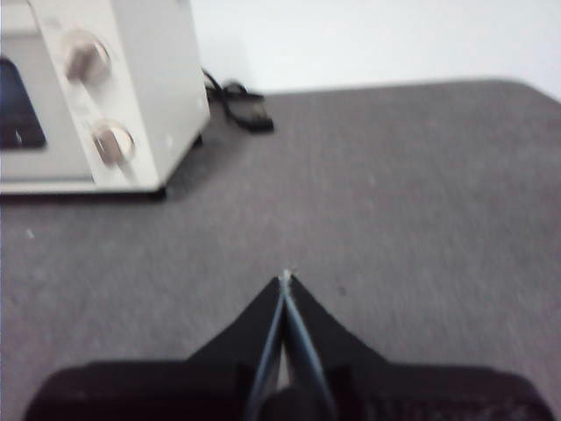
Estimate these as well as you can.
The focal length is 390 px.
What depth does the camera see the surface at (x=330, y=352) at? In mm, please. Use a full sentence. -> In this image, the depth of the surface at (x=330, y=352) is roughly 83 mm.
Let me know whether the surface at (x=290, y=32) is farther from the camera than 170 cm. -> No
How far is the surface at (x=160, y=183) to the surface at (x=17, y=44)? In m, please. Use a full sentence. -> A straight line from the surface at (x=160, y=183) to the surface at (x=17, y=44) would be 0.159 m long.
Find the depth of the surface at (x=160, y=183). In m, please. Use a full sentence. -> The camera is separated from the surface at (x=160, y=183) by 0.389 m.
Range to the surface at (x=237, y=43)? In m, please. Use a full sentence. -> The surface at (x=237, y=43) has a depth from the camera of 0.703 m.
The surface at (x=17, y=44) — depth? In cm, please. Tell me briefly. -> The surface at (x=17, y=44) is at a depth of 31.5 cm.
